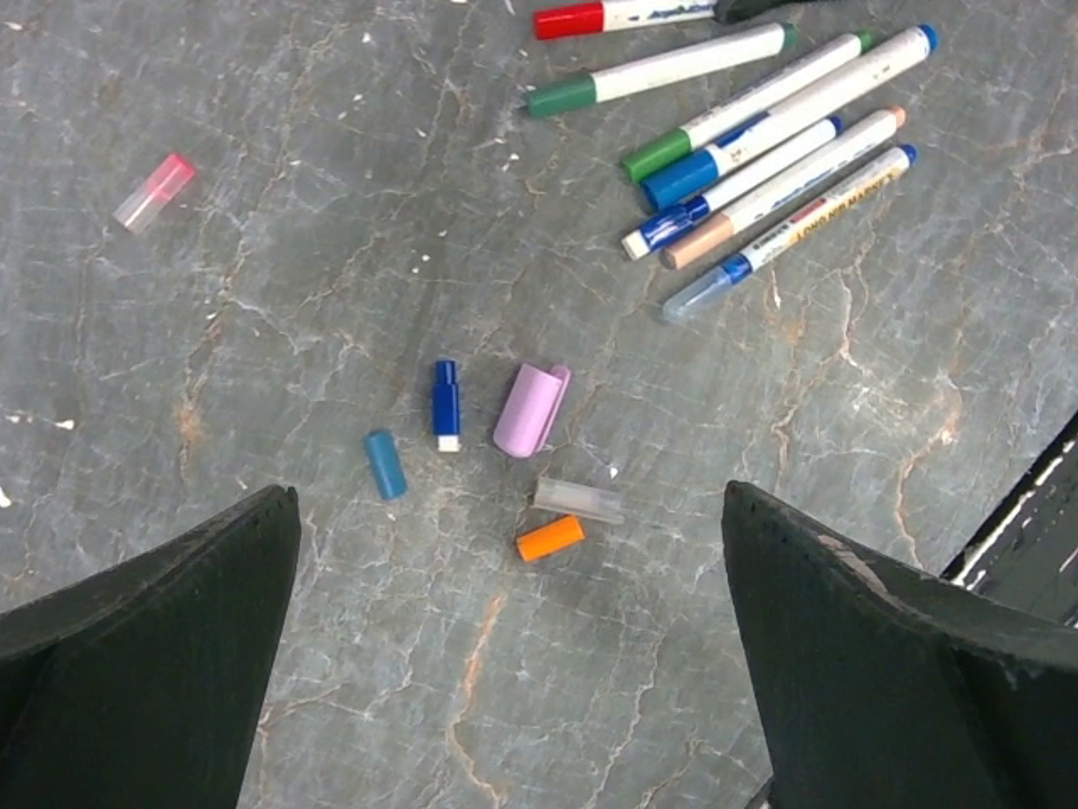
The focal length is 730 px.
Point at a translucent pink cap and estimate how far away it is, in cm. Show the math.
Position in the image: (176, 172)
Edges: (123, 226), (186, 160)
Size in the image = sqrt((186 - 123)**2 + (226 - 160)**2) = 91 px
Real size ~ 4.0 cm
Depth = focal length * real size / size in the image = 730 * 4.0 / 91 = 32.1 cm
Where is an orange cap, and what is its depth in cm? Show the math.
Position in the image: (551, 538)
Edges: (519, 552), (579, 526)
Size in the image = sqrt((579 - 519)**2 + (552 - 526)**2) = 65 px
Real size ~ 3.1 cm
Depth = focal length * real size / size in the image = 730 * 3.1 / 65 = 34.8 cm
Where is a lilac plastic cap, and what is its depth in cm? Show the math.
Position in the image: (538, 395)
Edges: (512, 454), (545, 373)
Size in the image = sqrt((545 - 512)**2 + (454 - 373)**2) = 87 px
Real size ~ 3.9 cm
Depth = focal length * real size / size in the image = 730 * 3.9 / 87 = 32.7 cm
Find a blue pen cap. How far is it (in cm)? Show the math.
Position in the image: (378, 442)
Edges: (375, 432), (396, 496)
Size in the image = sqrt((396 - 375)**2 + (496 - 432)**2) = 67 px
Real size ~ 3.1 cm
Depth = focal length * real size / size in the image = 730 * 3.1 / 67 = 33.8 cm
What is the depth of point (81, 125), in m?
0.324
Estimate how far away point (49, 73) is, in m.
0.322
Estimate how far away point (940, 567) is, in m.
0.353
